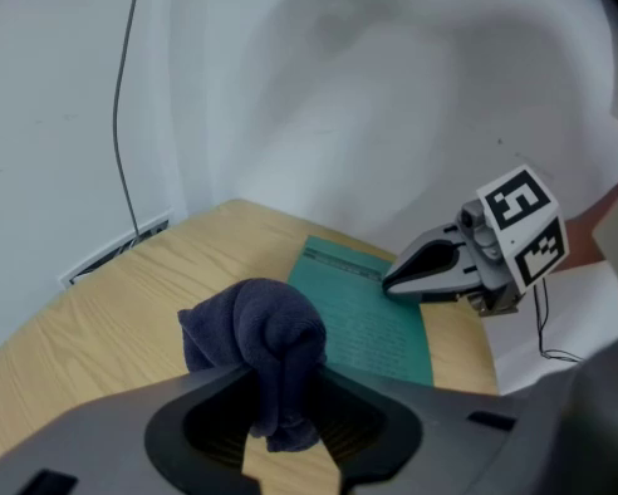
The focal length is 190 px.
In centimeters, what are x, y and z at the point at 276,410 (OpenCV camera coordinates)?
(-1.4, 8.5, 7.8)

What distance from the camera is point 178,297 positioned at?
0.634 ft

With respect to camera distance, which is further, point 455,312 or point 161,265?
point 455,312

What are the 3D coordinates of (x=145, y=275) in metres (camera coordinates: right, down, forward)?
(-0.225, 0.034, 0.203)

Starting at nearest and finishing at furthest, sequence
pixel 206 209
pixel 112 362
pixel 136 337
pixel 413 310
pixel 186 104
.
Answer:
pixel 112 362, pixel 136 337, pixel 413 310, pixel 186 104, pixel 206 209

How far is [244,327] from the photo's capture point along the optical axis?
0.294 ft

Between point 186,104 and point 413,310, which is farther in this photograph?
point 186,104

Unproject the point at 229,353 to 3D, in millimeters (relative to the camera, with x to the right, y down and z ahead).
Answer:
(-43, 59, 89)

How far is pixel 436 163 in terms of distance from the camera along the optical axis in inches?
11.93

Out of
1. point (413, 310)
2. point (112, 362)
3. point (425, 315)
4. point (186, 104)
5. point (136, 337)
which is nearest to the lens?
point (112, 362)

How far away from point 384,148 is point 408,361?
33.3 centimetres

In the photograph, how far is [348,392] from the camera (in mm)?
61

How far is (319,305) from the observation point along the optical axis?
0.192 metres

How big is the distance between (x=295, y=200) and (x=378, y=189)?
0.594 feet

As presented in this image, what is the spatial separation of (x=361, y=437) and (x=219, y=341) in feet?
0.279

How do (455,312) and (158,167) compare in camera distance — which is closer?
(455,312)

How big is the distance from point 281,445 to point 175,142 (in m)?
0.538

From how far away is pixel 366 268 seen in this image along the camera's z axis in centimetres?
26.9

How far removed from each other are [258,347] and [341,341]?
102 mm

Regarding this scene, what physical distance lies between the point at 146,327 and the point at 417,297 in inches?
11.82

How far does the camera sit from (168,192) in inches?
16.58

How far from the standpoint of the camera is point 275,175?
0.423 m

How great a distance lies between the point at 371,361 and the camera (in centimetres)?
15.1
